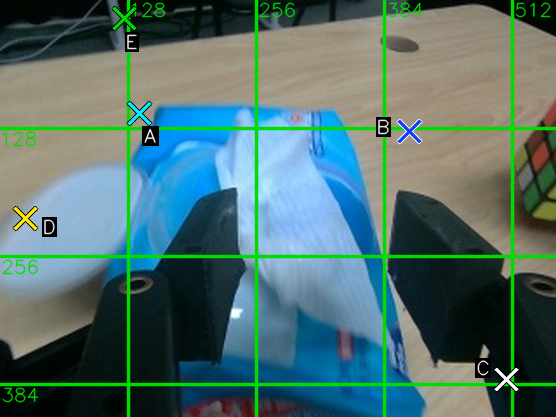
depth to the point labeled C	66 millimetres.
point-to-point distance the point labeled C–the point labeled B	304 millimetres.
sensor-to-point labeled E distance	1903 millimetres.
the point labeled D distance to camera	174 millimetres.
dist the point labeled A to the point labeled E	1917 millimetres.
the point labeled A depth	331 millimetres.
